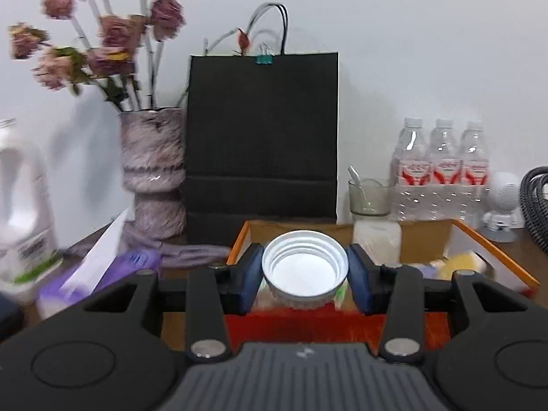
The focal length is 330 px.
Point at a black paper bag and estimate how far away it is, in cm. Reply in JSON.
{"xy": [262, 134], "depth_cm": 51.5}
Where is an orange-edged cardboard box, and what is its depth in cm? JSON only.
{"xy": [502, 256], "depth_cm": 34.5}
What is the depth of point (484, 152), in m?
0.570
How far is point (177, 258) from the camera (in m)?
0.478
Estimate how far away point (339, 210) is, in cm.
62.3
